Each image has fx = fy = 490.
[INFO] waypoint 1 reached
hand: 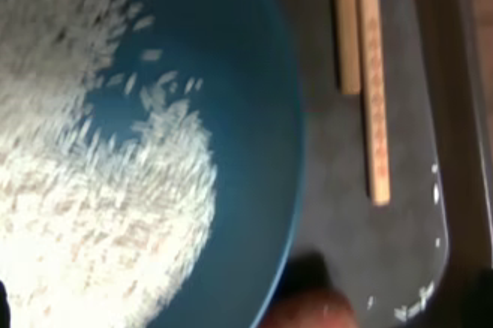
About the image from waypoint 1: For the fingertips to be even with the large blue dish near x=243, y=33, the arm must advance 72 mm.
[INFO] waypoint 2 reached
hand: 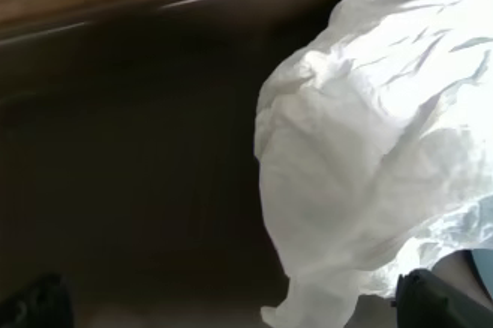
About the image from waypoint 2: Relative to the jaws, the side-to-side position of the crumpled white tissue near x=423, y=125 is 39 mm to the right.
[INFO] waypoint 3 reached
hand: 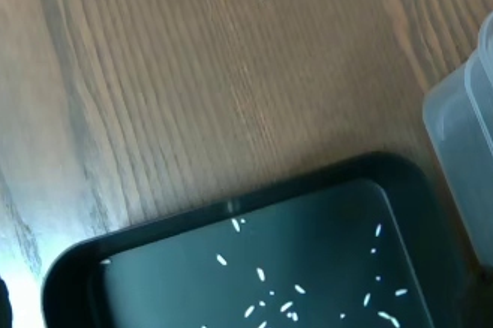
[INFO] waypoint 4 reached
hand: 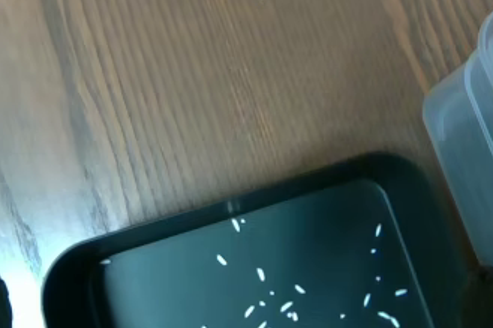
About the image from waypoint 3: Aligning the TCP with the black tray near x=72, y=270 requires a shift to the left.
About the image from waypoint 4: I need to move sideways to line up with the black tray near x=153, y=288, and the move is 41 mm to the left.
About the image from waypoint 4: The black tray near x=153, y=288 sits 257 mm from the camera.
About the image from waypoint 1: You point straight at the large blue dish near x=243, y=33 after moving 4 mm to the right and 33 mm up.
